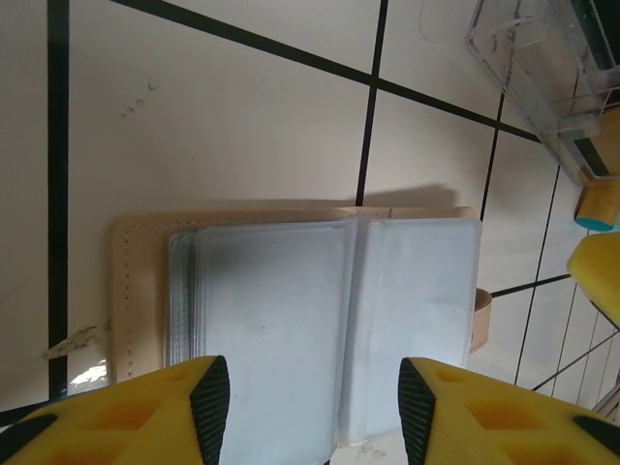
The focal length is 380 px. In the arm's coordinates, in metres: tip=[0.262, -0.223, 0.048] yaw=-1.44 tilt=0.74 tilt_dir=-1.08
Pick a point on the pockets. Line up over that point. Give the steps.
Pockets: pixel (320, 320)
Where the gripper would land: (248, 330)
Error right in the image ≈ 0.028 m
Error up in the image ≈ -0.005 m, after correcting for the viewing angle (in raw pixels, the point is above the landing spot)
Image right, in the arm's axes = (cos(yaw), sin(yaw)) = (cos(-1.44), sin(-1.44)) = (0.130, -0.991)
Image up, in the arm's axes = (-sin(yaw), cos(yaw)) = (0.991, 0.130)
Move = error right × image right + error up × image up = 0.028 × (0.130, -0.991) + (-0.005) × (0.991, 0.130) = (-0.001, -0.028) m
Goal = tip + move = (0.262, -0.223) + (-0.001, -0.028) = (0.261, -0.251) m
Distance to move = √((-0.001)² + (-0.028)²) = 0.028 m
Lined up before moving (within 0.02 m)? 0.028 ≥ 0.02, so no
